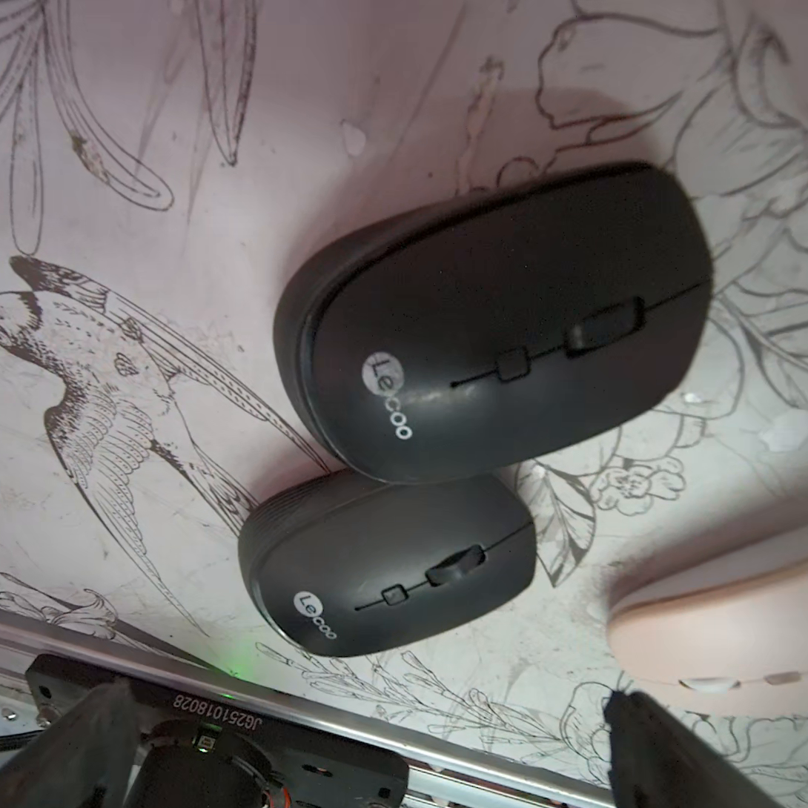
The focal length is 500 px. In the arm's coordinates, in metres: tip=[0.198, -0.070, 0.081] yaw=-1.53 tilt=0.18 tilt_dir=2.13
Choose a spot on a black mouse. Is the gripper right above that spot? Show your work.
Black mouse: pixel (373, 563)
Going straight down, the gripper lands at: (404, 520)
Offset right in the picture ≈ -0.009 m
Offset up in the picture ≈ -0.013 m
Picture right, in the arm's axes = (cos(yaw), sin(yaw)) = (cos(-1.53), sin(-1.53)) = (0.041, -0.999)
Picture up, in the arm's axes = (-sin(yaw), cos(yaw)) = (0.999, 0.041)
Move = offset right × picture right + offset up × picture up = -0.009 × (0.041, -0.999) + (-0.013) × (0.999, 0.041) = (-0.013, 0.008) m
Goal = tip + move = (0.198, -0.070) + (-0.013, 0.008) = (0.185, -0.062) m
Length of the move = √((-0.013)² + 0.008²) = 0.015 m
Lined up (within 0.02 m)? 0.015 < 0.02, so yes
